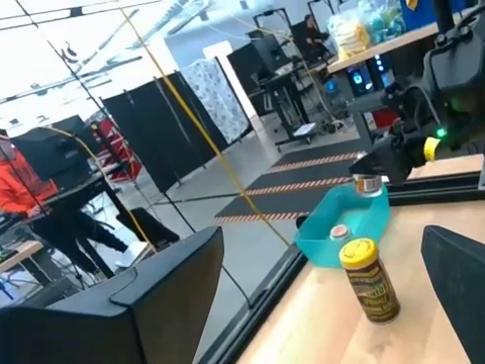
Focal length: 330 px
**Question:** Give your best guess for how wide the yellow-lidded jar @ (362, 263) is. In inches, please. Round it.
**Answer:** 2 in.

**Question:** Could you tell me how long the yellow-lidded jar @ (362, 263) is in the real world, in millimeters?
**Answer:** 117 mm.

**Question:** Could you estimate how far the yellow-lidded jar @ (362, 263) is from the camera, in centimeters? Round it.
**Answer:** 40 cm.

